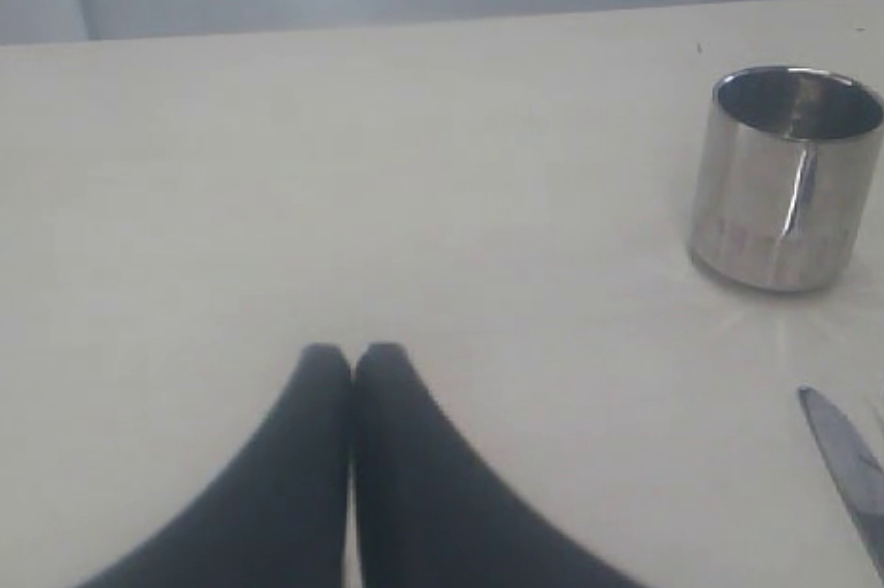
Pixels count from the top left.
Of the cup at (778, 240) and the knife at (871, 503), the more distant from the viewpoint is the cup.
